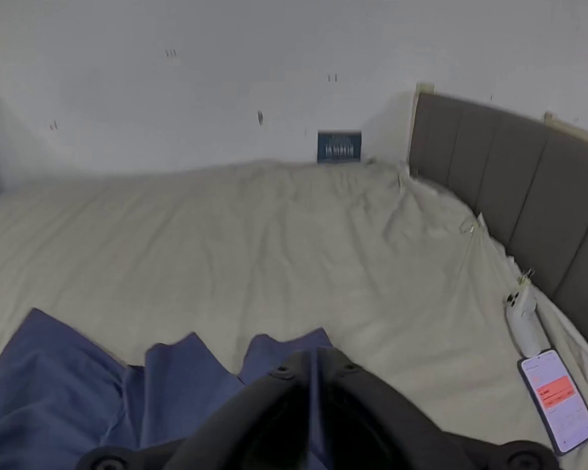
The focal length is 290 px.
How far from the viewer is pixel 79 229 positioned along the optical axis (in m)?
0.650

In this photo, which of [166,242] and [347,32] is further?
[347,32]

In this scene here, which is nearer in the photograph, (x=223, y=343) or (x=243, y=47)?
(x=223, y=343)

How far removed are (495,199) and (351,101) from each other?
690 millimetres

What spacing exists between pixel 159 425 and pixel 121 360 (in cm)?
12.5

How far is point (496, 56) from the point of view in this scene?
0.878 m

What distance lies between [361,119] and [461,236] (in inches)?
26.60

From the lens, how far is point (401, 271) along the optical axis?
492 mm

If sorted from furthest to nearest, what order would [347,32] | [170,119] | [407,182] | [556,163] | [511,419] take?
[170,119] > [347,32] > [407,182] > [556,163] > [511,419]

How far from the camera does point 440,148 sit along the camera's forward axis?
771mm

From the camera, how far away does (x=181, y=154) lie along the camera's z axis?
108.3cm

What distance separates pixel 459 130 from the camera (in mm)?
654

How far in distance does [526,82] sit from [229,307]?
1549mm

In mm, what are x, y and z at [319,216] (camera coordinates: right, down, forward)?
(60, -44, 679)

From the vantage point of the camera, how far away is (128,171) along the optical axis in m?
1.098

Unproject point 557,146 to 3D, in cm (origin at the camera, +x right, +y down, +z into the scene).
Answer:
(45.4, -15.3, 33.8)

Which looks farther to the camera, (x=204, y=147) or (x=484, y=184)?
(x=204, y=147)

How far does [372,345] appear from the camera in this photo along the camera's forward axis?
370mm

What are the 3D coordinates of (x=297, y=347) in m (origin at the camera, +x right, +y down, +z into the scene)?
(0.003, 0.154, 0.373)

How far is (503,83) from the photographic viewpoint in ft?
3.092

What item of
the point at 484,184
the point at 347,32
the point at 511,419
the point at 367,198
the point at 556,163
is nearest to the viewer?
the point at 511,419

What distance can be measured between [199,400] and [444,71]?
1.300m

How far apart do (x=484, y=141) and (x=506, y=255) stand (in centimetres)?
27.7
